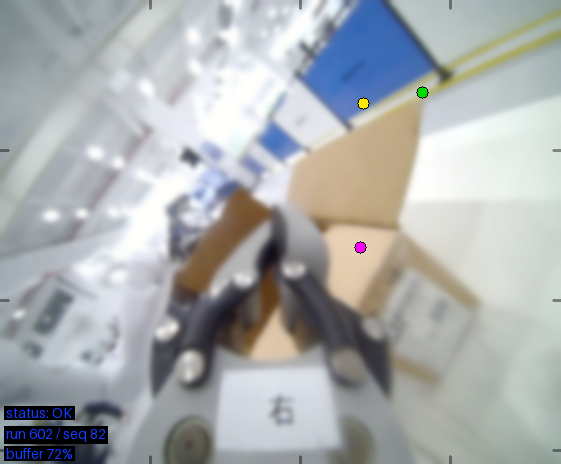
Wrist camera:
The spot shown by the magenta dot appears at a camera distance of 20.8 centimetres.
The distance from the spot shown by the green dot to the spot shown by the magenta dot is 275.9 centimetres.
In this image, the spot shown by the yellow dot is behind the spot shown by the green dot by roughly 70.3 centimetres.
